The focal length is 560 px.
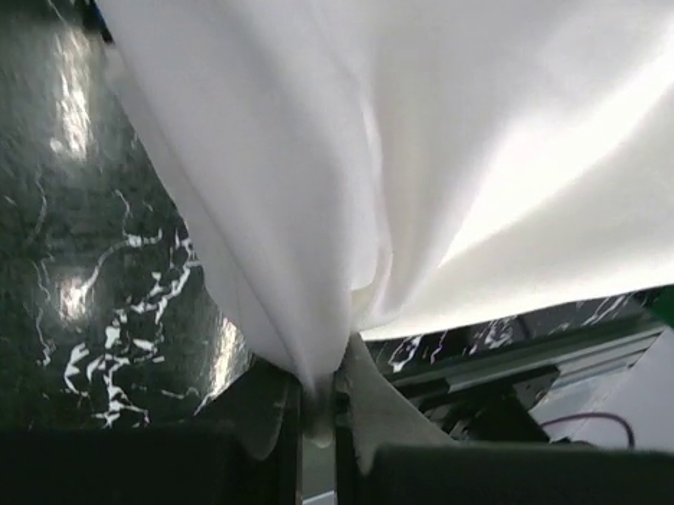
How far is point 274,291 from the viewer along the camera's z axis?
134 millimetres

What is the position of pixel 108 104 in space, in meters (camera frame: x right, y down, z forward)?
(-0.087, -0.056, 0.211)

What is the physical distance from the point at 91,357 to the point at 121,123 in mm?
132

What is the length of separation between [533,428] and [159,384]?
36.7 cm

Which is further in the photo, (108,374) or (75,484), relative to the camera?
(108,374)

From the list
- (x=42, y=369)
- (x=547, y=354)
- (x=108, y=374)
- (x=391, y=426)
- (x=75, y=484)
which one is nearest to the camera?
(x=75, y=484)

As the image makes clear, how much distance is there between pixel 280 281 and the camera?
134 mm

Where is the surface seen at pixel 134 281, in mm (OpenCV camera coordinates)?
(-98, 14, 269)

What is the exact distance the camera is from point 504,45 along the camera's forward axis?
212 millimetres

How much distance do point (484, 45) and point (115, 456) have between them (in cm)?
20.8

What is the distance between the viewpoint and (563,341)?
0.588m

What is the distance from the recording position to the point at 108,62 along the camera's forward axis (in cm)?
20.2

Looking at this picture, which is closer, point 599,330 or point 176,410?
point 176,410

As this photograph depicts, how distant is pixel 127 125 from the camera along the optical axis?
8.66 inches

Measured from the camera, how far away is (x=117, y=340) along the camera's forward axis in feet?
0.943

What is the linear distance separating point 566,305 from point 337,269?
0.452 meters

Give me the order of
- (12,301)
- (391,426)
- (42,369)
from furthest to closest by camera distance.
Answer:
(42,369), (12,301), (391,426)

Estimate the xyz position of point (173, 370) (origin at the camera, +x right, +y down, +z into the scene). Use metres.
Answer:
(-0.095, 0.069, 0.323)

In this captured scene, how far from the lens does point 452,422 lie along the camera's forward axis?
540 mm

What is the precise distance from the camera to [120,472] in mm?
34

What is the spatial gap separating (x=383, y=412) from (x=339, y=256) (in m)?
0.055

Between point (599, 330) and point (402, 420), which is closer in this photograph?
point (402, 420)

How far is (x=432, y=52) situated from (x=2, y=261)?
0.627 ft
